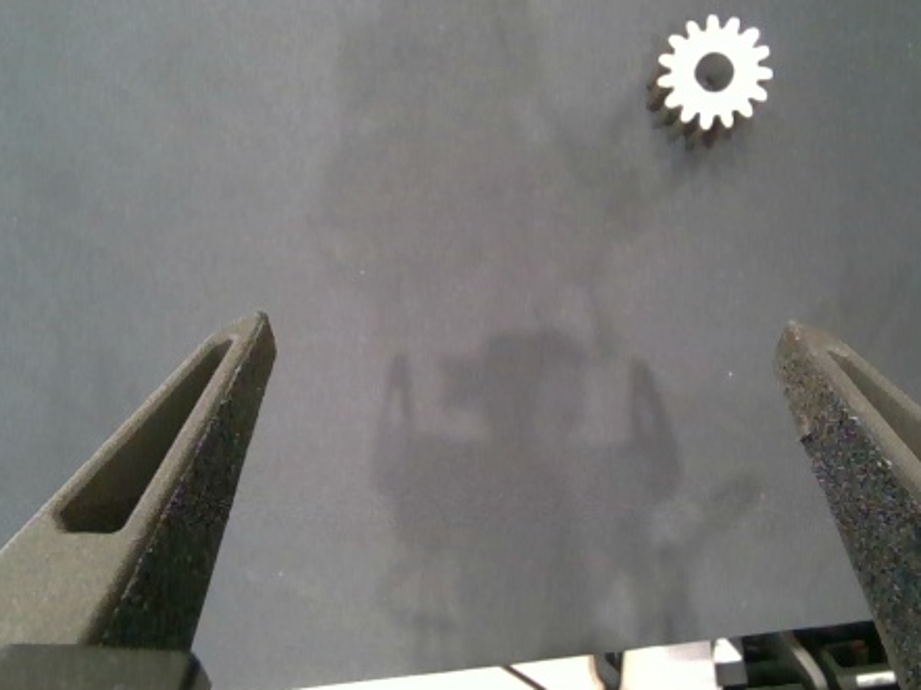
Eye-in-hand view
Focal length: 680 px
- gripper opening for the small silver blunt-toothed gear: 0.036 m
